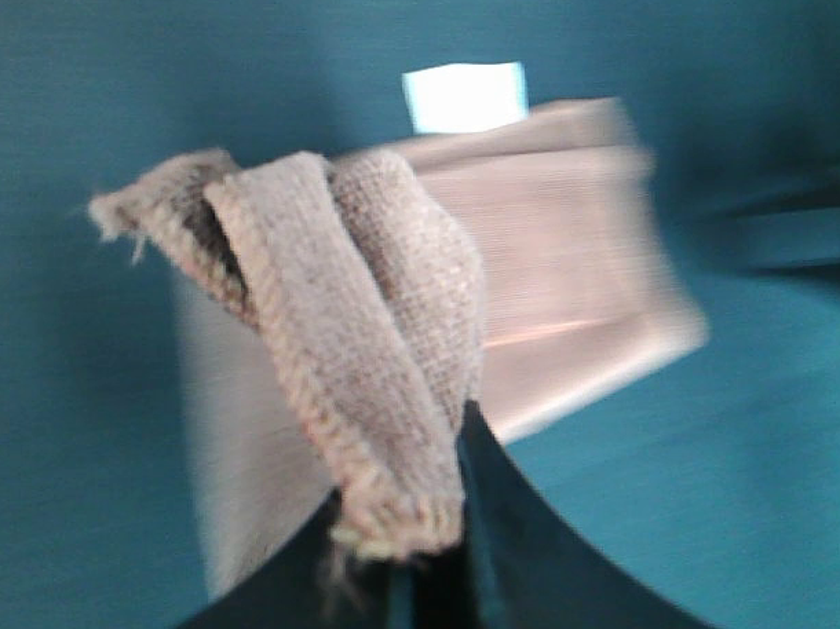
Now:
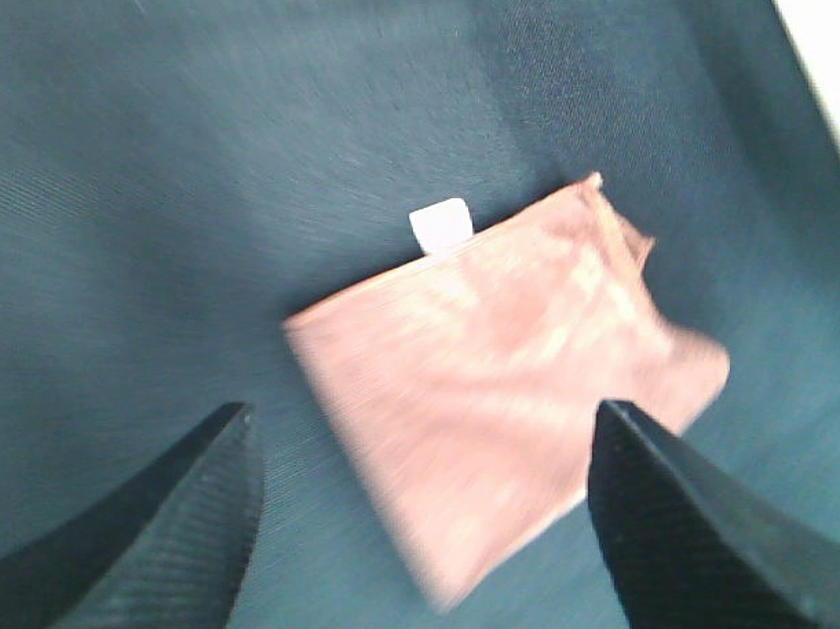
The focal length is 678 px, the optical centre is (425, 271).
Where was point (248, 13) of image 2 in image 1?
out of view
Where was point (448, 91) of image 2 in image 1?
out of view
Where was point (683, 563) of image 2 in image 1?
on the gripper
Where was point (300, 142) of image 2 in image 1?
out of view
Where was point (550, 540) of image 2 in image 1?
hidden
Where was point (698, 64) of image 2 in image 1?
out of view
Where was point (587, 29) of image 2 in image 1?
out of view
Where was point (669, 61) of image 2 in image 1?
out of view
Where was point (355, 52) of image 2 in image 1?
out of view
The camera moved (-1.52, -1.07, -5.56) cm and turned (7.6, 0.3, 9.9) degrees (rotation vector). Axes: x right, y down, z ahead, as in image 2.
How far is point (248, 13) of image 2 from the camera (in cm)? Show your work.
Match in image 1: out of view, so can't triangulate
Estimated depth: about 34.2 cm
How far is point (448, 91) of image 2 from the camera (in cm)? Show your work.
Match in image 1: out of view, so can't triangulate
Estimated depth: about 37.2 cm
